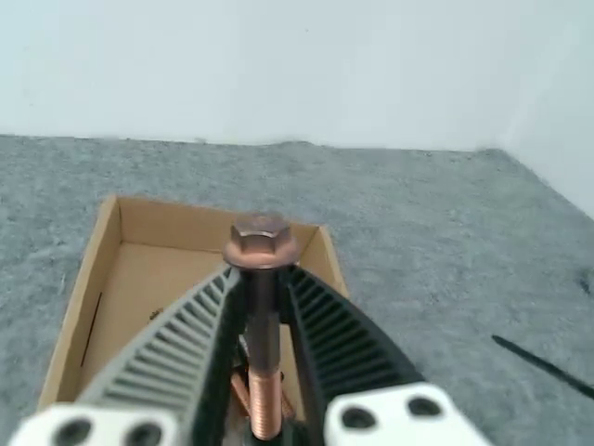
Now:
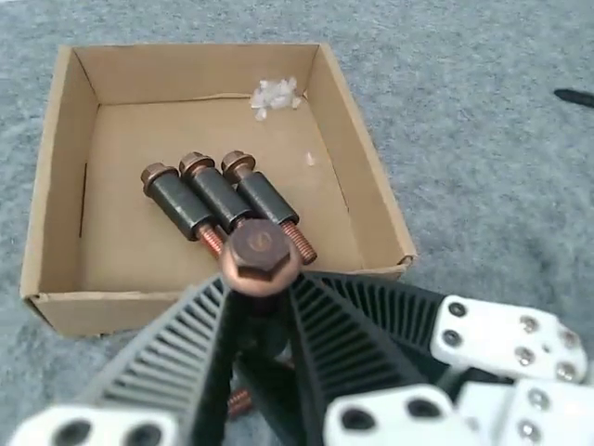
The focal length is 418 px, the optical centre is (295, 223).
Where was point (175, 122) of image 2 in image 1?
[186, 267]
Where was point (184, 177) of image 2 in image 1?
hidden
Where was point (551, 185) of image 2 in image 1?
[502, 376]
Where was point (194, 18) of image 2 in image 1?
[213, 177]
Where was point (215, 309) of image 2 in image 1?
on the gripper
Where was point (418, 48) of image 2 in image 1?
[394, 234]
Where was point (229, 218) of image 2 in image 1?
hidden
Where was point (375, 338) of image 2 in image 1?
on the gripper
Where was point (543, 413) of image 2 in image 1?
out of view
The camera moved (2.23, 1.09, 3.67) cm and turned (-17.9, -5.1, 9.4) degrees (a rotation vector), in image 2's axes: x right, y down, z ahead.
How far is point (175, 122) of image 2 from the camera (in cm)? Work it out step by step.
Match in image 1: (186, 267)
Lens distortion: small
With the camera's turn undone = (186, 267) rotated by (17.9, 5.1, -9.4) degrees = (222, 150)
Disparity in x = 222 - 175 = 47 px
Pixels from centre = 222 - 295 = -73 px
Depth = (focal length · move right - pixels from centre · move ahead) / disparity = (418 · 2.23 - (-73) · 3.67) / 47 = (932.14 - (-267.91)) / 47 = 1200.05 / 47 = 25.5 cm
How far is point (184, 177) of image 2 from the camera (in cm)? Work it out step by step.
Match in image 1: hidden, so can't triangulate
Depth ≈ 22.1 cm
